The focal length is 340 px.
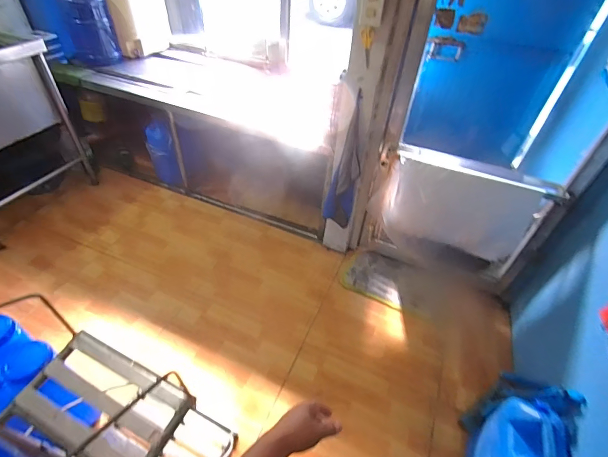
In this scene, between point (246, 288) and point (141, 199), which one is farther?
point (141, 199)

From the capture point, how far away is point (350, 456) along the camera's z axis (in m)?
1.29

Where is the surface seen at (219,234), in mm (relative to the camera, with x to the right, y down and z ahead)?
(-532, 39, 2119)

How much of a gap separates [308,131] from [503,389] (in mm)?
1708

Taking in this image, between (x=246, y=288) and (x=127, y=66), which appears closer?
(x=246, y=288)

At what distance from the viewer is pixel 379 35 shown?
4.067 ft

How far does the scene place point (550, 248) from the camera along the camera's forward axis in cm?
151.0

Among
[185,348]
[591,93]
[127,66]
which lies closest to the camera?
[185,348]

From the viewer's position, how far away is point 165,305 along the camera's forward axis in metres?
1.70

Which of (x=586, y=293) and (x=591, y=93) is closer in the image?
(x=586, y=293)

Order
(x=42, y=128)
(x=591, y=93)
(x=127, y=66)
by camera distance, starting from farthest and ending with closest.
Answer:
1. (x=127, y=66)
2. (x=42, y=128)
3. (x=591, y=93)

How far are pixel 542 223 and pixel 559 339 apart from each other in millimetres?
508

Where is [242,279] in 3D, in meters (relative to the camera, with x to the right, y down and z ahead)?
(-0.339, 0.280, 1.864)

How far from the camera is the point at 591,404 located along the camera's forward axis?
1040 millimetres

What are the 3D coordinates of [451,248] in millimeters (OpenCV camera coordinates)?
(747, 100, 1706)

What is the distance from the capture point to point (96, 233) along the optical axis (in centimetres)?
212.4

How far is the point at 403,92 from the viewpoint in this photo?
4.680 ft

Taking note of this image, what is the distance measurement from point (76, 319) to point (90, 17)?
1.94 metres

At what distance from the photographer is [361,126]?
4.945 feet

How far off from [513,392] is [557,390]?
0.36 meters

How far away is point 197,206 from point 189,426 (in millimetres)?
1359

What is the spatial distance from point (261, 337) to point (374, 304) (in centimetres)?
62.0

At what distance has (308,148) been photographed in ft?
6.86
